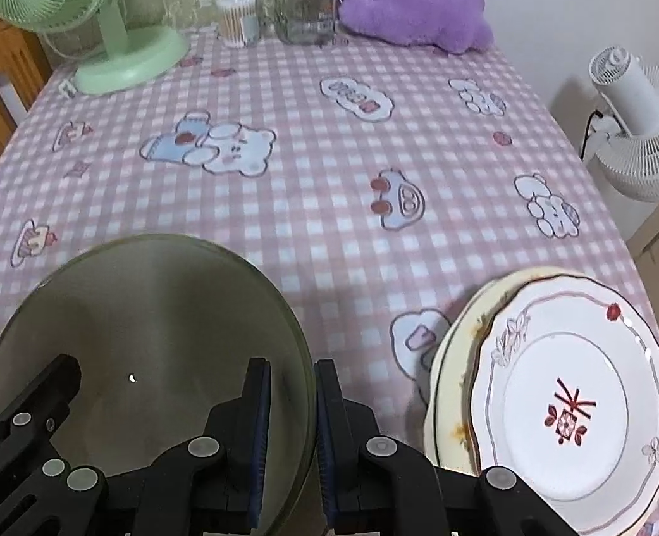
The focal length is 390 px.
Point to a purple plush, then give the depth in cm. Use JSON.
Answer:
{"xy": [417, 4], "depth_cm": 43.1}

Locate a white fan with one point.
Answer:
[651, 137]

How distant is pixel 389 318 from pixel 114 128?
35.0cm

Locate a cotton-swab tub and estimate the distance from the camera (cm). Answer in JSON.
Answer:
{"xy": [236, 16], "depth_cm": 41.7}

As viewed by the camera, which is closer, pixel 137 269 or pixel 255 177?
pixel 137 269

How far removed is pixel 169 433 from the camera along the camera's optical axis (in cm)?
14.9

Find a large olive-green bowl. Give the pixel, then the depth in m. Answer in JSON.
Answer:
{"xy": [158, 320], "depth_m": 0.143}

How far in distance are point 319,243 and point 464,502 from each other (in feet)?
0.790

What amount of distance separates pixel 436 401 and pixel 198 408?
12.4cm

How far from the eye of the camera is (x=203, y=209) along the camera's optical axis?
0.307 meters

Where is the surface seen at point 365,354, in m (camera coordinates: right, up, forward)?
(0.024, -0.056, 0.252)

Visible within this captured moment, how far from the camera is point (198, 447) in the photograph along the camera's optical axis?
74 mm

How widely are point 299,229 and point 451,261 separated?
122 millimetres

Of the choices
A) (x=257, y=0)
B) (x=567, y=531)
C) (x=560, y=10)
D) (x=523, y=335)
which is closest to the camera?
(x=567, y=531)

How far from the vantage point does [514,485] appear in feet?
0.214

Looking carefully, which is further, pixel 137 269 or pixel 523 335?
pixel 523 335

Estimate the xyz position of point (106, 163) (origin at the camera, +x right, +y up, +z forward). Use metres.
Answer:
(-0.220, 0.106, 0.334)

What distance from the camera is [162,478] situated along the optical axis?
0.208 feet

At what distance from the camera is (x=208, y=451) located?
2.88 inches

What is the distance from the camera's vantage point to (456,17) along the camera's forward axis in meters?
0.440

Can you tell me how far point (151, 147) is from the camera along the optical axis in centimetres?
34.7
